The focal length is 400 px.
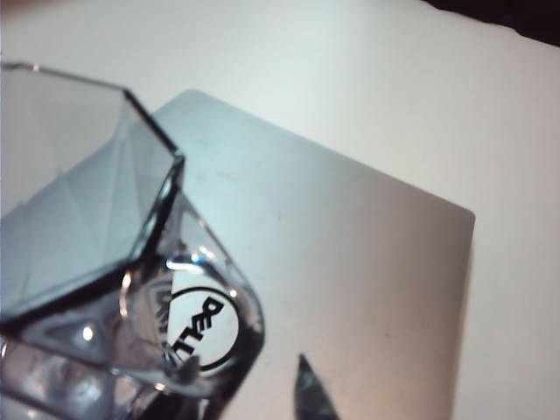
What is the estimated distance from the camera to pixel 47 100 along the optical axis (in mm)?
293

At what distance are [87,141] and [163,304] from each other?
0.128 meters

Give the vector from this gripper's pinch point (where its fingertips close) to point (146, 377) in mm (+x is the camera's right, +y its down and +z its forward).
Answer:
(-46, 28, 63)

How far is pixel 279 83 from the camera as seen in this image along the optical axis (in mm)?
378

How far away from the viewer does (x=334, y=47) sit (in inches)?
18.06

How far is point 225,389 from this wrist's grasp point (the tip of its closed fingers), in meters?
0.077

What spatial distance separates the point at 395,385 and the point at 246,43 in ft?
1.193

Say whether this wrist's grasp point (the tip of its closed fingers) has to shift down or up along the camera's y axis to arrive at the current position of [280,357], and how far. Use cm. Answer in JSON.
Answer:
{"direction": "down", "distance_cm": 2.7}

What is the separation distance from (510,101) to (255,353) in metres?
0.431

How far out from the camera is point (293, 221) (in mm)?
233

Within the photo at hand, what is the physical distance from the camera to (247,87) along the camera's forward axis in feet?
1.186

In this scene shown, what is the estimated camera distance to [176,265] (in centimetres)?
19.6

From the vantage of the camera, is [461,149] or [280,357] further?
[461,149]

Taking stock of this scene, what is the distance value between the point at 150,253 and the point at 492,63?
0.514 m

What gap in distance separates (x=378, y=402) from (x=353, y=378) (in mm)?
14

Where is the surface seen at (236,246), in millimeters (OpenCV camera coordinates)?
(-27, 19, 213)

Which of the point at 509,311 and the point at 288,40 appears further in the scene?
the point at 288,40

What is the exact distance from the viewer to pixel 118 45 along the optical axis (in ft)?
1.205

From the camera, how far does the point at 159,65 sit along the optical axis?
14.11 inches

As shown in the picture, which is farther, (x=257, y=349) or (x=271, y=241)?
(x=271, y=241)

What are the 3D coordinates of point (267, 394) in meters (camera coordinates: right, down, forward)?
(-0.008, 0.076, 0.165)

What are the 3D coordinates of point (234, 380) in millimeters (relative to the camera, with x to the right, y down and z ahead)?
(-22, 70, 166)

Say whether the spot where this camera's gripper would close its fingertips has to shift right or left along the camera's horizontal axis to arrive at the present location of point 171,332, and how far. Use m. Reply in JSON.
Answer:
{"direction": "left", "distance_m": 0.041}

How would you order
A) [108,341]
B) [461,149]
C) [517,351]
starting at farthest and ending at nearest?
[461,149] → [517,351] → [108,341]

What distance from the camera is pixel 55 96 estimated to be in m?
0.297

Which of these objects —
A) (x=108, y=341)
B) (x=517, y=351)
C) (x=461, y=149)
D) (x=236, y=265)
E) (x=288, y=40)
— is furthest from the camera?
(x=288, y=40)

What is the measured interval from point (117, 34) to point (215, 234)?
0.272 meters
